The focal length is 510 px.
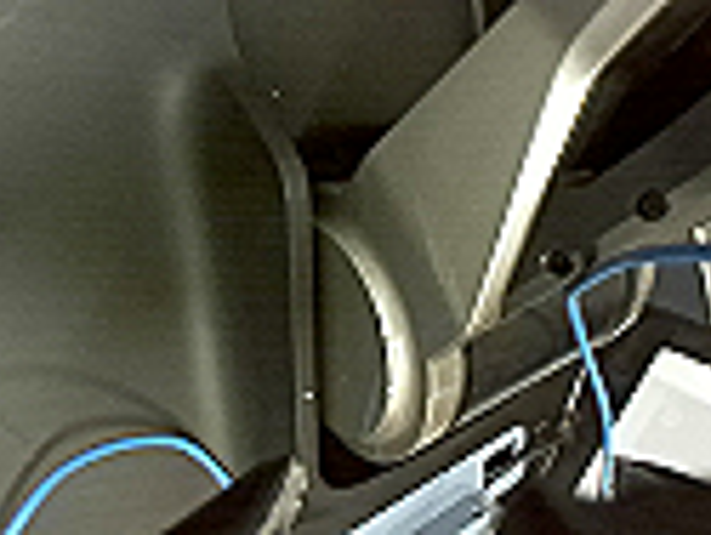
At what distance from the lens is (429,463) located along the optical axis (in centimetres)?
34.4

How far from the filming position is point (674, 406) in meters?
0.838

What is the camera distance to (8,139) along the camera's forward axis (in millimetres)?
173

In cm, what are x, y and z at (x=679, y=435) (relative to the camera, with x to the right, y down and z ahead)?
(53.4, 27.6, 81.9)

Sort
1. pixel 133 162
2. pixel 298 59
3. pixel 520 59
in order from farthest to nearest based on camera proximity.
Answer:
pixel 298 59 → pixel 133 162 → pixel 520 59

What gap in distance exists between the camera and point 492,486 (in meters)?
0.382

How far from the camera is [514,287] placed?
16.9 cm

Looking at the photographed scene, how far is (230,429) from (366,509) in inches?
4.99

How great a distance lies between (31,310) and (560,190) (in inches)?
7.36

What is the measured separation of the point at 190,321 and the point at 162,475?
72mm

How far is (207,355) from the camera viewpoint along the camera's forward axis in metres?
0.225

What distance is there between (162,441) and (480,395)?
0.135 metres

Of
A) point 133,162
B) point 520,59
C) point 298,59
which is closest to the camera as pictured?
point 520,59

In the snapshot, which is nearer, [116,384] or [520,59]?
[520,59]

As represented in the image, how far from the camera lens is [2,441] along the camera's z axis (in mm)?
187

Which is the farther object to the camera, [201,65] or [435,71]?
[435,71]

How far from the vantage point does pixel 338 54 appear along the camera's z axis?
0.894ft

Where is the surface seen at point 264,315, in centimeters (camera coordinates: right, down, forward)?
(-3.8, 2.0, 21.3)

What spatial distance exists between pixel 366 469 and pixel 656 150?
21.5 cm

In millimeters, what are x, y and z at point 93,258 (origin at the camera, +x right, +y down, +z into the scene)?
(-99, -3, 194)

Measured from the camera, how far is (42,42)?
0.570ft

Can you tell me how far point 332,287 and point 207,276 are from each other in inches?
2.13

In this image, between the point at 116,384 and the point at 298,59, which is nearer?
the point at 116,384
